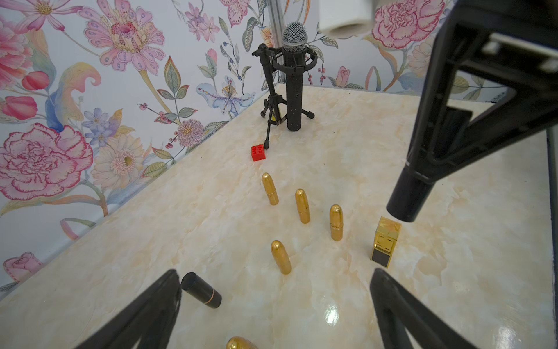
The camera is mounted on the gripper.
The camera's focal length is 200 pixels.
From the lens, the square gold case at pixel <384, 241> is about 24cm away.
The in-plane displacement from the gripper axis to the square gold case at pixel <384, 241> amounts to 13cm to the right and 9cm down.
